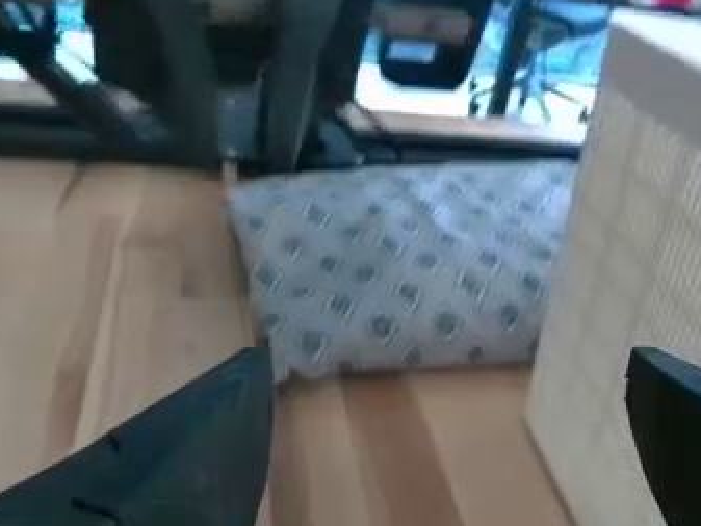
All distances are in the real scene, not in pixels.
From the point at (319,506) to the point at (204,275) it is 193 mm.
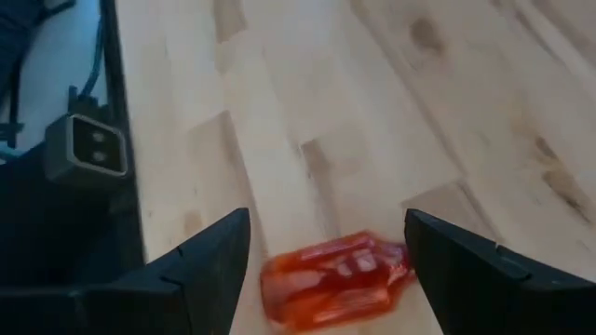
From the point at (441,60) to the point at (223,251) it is 194 mm.
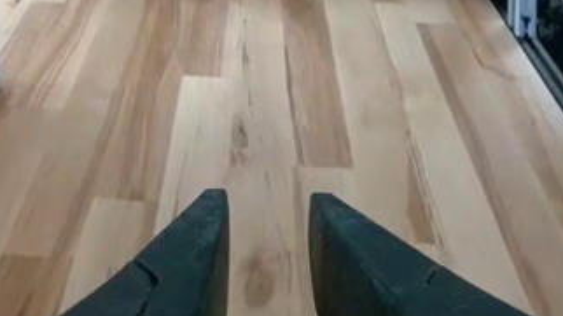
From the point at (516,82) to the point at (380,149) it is 171 mm.
